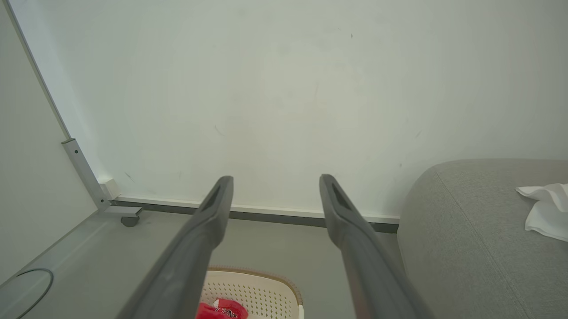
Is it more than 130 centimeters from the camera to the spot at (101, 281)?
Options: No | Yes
No
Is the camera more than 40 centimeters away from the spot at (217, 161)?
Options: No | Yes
Yes
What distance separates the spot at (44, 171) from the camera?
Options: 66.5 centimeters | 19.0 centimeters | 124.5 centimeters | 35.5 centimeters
66.5 centimeters
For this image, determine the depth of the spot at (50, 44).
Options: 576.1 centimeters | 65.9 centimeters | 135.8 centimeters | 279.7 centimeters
65.9 centimeters
